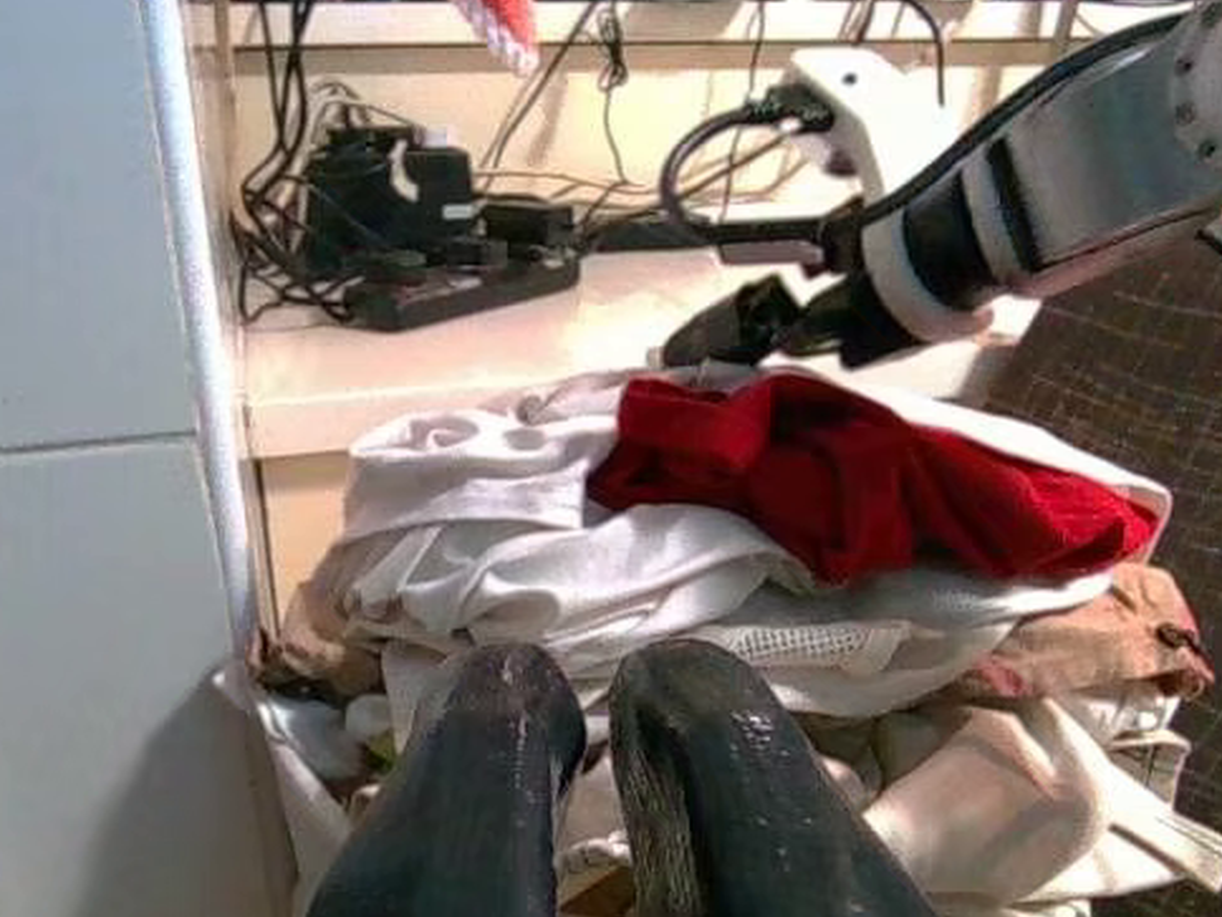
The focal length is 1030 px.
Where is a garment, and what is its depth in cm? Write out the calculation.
Location: (859, 488)
Opposite edges: (619, 411), (1098, 570)
Apparent size = √((1098 - 619)² + (570 - 411)²) = 505 px
True size ≈ 17.6 cm
Distance from the camera = focal length × true size / apparent size = 1030 × 17.6 / 505 = 35.9 cm
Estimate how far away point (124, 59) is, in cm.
30.7
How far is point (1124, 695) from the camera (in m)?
0.385
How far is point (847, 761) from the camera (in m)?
0.360
